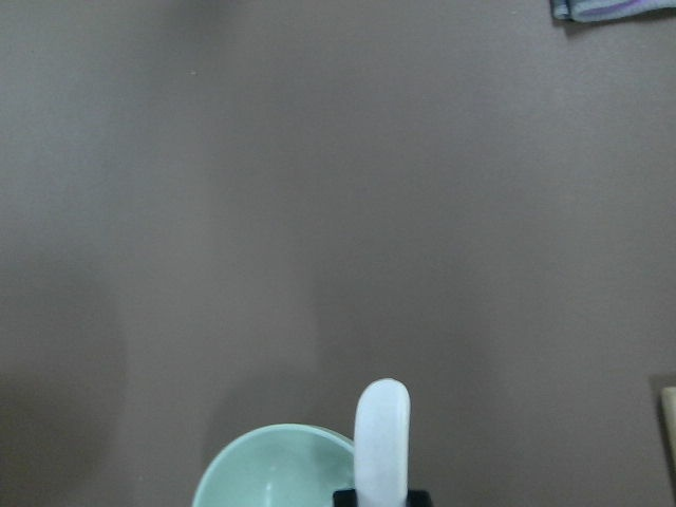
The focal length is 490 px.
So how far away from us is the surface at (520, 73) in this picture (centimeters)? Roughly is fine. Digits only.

33

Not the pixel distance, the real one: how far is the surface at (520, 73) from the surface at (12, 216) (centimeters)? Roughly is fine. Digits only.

44

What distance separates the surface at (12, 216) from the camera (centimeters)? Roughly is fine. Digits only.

44

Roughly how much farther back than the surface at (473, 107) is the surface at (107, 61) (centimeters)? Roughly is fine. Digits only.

10

